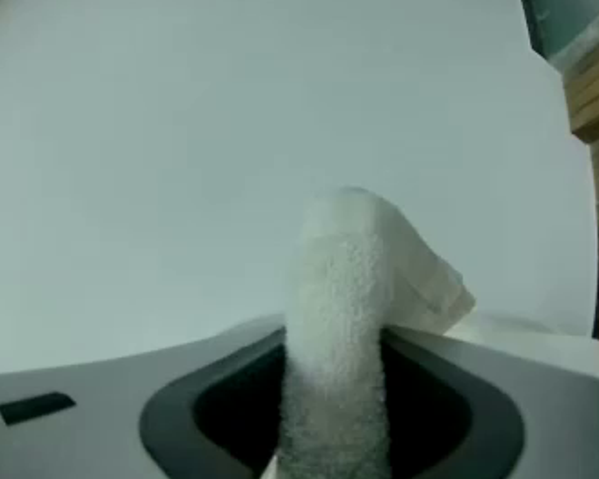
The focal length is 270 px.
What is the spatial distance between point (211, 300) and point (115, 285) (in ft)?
0.573

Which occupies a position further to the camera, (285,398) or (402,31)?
(402,31)

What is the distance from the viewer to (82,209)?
46.1cm

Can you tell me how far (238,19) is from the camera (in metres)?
0.569

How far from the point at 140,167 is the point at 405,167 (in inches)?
21.04

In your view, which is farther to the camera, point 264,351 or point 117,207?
point 117,207

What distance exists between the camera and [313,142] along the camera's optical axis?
0.527 metres

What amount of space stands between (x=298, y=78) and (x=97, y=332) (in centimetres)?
64.1

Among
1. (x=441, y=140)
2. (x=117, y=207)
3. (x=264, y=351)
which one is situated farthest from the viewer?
(x=441, y=140)

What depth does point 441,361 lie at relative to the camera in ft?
0.237

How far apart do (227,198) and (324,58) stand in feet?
1.341

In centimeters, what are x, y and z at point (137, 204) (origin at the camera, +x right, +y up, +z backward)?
(-29.9, 5.7, -47.4)

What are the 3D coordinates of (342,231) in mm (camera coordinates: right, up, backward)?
(16, 3, -100)

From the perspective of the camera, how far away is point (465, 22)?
66.9 centimetres

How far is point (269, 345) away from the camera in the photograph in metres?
0.093

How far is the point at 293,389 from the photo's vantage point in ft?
0.311

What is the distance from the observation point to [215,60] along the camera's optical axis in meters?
0.539
